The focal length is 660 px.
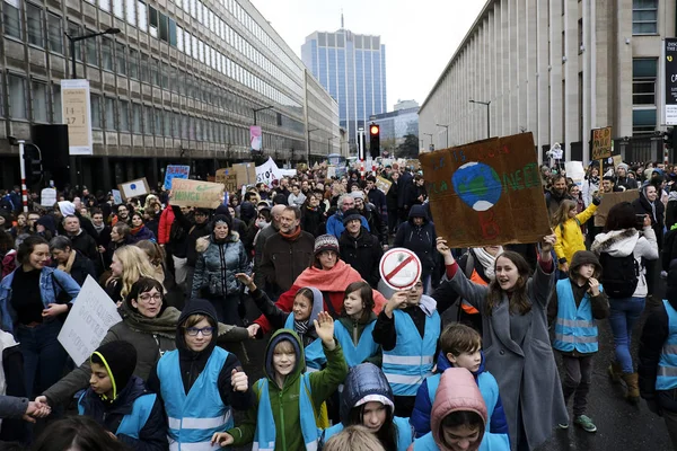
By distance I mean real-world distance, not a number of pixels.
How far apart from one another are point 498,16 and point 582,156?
33682 mm

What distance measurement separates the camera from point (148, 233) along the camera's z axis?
32.6 feet

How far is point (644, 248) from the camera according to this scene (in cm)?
659

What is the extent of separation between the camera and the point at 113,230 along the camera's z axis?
8797 millimetres

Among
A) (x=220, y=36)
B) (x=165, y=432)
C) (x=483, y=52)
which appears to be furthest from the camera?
(x=483, y=52)

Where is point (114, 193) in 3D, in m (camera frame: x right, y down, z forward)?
(-6.30, -0.91, 18.52)

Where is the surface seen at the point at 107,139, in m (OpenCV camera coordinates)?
(-13.24, -4.95, 37.75)

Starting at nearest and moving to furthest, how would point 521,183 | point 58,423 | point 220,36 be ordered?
point 58,423, point 521,183, point 220,36

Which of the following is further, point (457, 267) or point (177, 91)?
point (177, 91)

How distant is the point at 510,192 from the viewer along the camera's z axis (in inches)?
174

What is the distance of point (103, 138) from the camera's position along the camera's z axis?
122 feet

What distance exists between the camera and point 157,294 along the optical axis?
450cm

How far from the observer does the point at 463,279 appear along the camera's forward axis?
15.0ft

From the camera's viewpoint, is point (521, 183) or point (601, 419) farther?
point (601, 419)

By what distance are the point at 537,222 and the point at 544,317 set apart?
2.13ft

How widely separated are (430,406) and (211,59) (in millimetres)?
60835

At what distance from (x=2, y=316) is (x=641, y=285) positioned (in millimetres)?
5832

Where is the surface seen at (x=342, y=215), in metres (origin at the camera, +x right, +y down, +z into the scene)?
(0.06, -0.15, 10.33)

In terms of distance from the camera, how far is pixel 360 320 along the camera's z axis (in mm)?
4578

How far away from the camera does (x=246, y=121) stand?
7394cm

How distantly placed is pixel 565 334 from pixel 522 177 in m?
1.70

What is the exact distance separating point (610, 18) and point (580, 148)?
770 centimetres

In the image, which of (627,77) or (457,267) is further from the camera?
(627,77)
